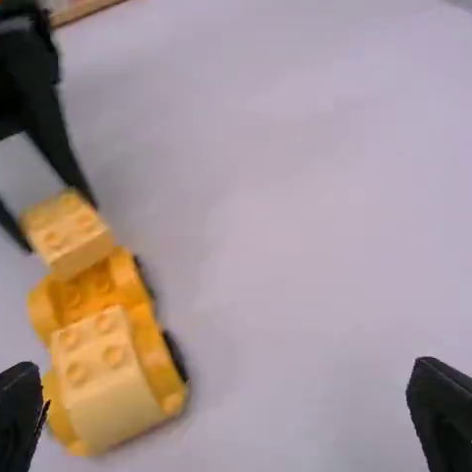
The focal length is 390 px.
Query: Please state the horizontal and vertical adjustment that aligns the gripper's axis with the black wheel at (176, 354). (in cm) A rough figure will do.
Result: Left by 2cm and down by 6cm
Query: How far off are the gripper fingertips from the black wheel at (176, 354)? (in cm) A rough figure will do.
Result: 9cm
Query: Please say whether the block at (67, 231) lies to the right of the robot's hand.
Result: No
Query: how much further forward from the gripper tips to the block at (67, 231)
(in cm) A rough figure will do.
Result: 9cm
